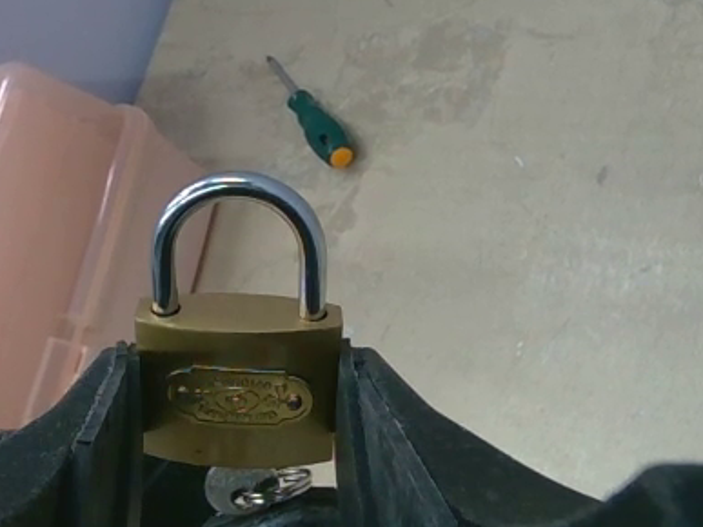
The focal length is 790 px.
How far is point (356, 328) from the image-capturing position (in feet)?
1.754

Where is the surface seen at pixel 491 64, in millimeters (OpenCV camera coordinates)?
(94, -136, 544)

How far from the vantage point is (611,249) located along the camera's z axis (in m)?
0.460

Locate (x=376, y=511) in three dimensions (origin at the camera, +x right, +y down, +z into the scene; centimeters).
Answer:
(0.3, 3.0, 9.9)

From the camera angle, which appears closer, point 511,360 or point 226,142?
point 511,360

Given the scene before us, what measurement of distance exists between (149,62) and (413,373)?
468 mm

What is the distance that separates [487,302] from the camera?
1.607ft

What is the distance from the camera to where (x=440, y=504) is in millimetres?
74

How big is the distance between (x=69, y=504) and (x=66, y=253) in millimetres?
470

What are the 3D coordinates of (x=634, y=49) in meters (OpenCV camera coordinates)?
(0.170, -0.130, 0.491)

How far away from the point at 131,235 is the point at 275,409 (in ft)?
1.445

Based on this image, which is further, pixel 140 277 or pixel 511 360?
pixel 140 277

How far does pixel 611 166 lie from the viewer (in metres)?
0.475

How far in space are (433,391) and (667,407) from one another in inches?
5.11

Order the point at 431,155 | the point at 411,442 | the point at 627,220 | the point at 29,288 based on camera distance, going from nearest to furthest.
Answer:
the point at 411,442
the point at 627,220
the point at 29,288
the point at 431,155

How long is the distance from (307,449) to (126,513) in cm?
4.2

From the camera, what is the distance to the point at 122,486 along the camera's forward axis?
0.341 feet

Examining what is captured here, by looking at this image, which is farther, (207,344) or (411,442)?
(207,344)

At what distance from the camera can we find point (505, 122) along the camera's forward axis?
524mm

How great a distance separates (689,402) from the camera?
1.361 feet

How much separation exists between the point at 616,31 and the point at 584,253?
5.73 inches

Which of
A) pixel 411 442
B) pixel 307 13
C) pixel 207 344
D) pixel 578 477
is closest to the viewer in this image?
pixel 411 442

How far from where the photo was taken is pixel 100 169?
21.03 inches
